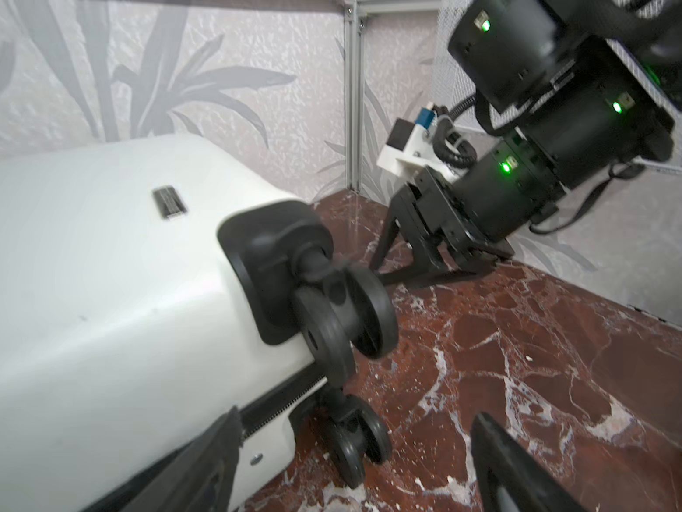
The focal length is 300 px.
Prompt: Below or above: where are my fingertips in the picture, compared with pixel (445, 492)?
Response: In the picture, the fingertips are above pixel (445, 492).

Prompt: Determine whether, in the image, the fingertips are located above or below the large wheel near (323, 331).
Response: In the image, the fingertips are below the large wheel near (323, 331).

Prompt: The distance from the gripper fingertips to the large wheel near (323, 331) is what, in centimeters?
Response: 6 cm from the fingertips.

